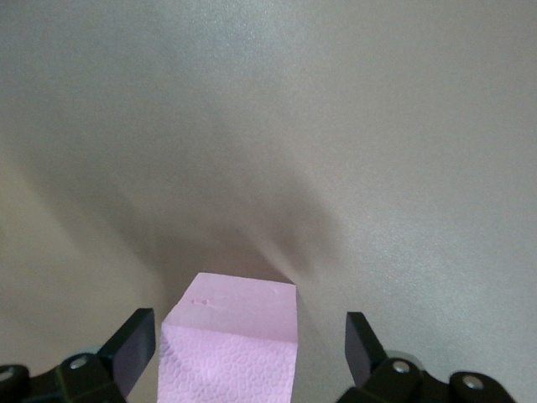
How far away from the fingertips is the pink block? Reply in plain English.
From the fingertips, the distance to the pink block comes to 3.4 centimeters.
